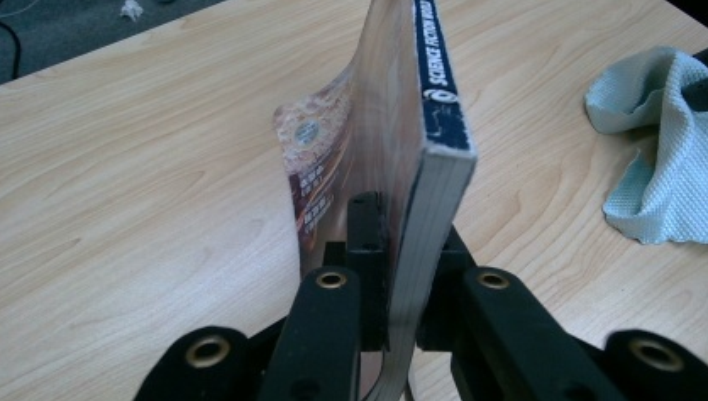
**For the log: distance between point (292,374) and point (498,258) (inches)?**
9.9

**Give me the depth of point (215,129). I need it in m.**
0.311

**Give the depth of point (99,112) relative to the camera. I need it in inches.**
12.3

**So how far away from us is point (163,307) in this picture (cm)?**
24.7

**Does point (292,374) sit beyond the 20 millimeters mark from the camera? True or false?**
True.

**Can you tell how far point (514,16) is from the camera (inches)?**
15.4

